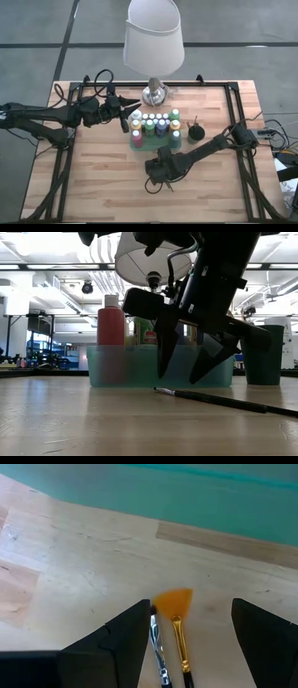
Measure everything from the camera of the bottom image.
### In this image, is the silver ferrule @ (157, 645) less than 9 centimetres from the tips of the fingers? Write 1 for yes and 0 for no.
1

